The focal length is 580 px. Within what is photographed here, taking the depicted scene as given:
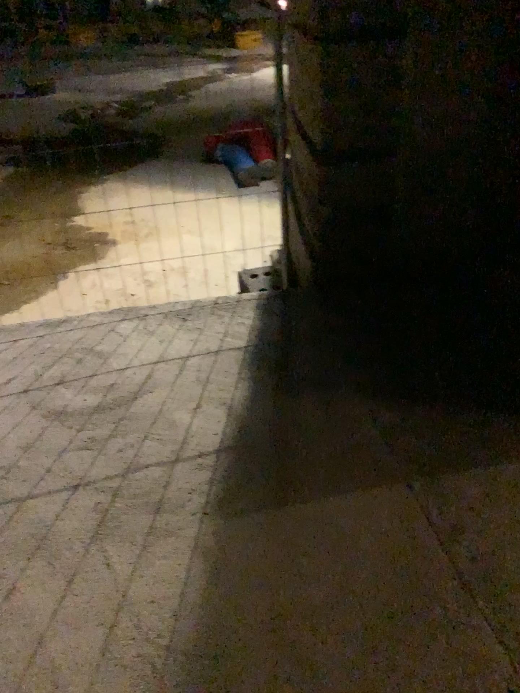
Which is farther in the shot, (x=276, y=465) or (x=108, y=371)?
(x=108, y=371)

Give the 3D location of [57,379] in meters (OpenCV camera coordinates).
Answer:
(-0.84, 0.17, 2.40)

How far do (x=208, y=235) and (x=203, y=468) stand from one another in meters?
2.83

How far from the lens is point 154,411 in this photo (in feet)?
7.05

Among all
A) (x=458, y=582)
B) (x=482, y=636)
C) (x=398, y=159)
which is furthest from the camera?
(x=398, y=159)

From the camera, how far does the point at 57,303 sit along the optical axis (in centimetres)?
365

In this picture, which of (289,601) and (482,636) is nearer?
(482,636)

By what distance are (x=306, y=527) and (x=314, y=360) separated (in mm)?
858

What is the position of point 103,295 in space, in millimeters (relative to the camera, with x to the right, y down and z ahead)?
(-1004, -283, 3707)

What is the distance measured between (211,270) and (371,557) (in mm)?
2651

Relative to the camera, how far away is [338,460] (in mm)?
1847

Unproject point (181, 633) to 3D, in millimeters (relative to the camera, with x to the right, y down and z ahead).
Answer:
(-188, 717, 1401)

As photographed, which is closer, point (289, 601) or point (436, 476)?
point (289, 601)

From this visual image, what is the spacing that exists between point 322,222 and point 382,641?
2.09 meters

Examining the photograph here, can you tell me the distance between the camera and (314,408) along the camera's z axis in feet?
6.82

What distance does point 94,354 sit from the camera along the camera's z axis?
253cm

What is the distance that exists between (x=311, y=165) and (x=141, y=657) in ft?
7.64

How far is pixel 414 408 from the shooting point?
2.04 meters

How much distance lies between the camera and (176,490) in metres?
1.81

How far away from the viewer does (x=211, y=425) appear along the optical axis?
2055mm

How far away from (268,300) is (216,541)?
1440 millimetres

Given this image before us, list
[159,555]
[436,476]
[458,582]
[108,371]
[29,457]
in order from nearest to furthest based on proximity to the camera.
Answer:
[458,582] → [159,555] → [436,476] → [29,457] → [108,371]

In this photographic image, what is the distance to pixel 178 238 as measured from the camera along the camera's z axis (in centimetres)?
439
